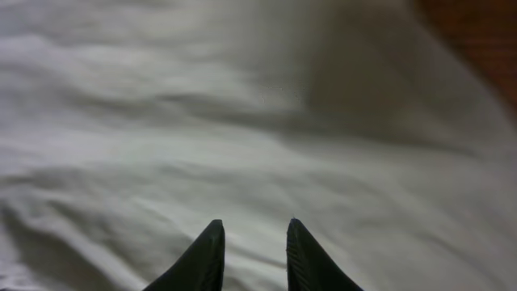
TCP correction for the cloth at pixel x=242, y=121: Left: 0.9 cm, then up: 1.6 cm.
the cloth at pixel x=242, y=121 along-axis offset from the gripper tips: 8.4 cm.
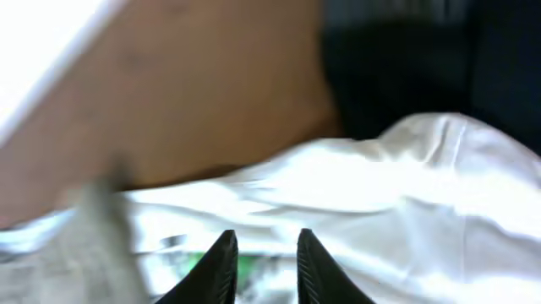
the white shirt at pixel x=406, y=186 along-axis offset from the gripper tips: 8.2 cm.
